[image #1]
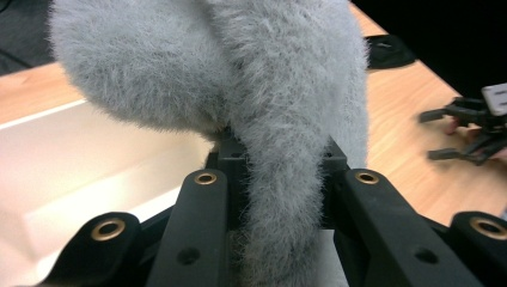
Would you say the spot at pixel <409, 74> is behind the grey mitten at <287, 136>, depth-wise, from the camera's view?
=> yep
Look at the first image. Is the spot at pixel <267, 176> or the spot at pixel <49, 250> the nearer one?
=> the spot at pixel <267, 176>
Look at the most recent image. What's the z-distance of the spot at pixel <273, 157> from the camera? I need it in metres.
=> 0.083 m
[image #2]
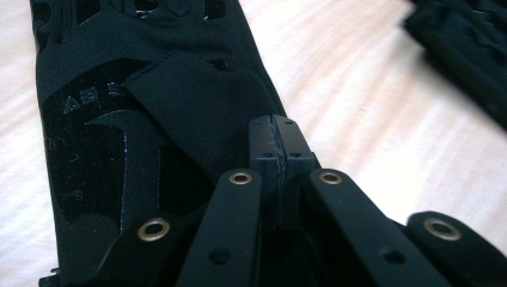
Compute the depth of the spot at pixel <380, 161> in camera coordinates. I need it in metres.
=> 0.119 m
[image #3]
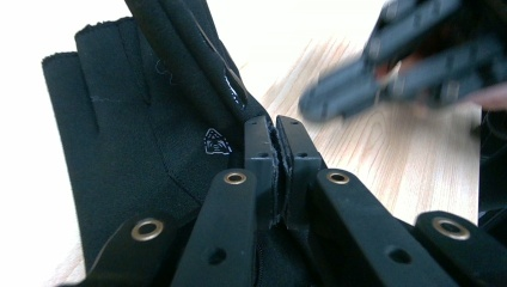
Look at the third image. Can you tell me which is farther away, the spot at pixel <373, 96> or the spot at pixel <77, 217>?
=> the spot at pixel <373, 96>
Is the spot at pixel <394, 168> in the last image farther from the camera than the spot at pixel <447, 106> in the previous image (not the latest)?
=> yep
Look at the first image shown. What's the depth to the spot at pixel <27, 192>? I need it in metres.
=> 0.266 m
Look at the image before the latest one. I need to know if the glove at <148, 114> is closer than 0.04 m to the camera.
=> nope
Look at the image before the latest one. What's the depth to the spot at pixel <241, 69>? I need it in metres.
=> 0.116 m
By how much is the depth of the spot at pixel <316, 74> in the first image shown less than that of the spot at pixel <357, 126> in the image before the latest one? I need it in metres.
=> 0.039 m
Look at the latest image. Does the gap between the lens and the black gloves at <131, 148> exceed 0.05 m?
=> yep
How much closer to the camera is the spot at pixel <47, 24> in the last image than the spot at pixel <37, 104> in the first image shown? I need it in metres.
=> 0.223 m
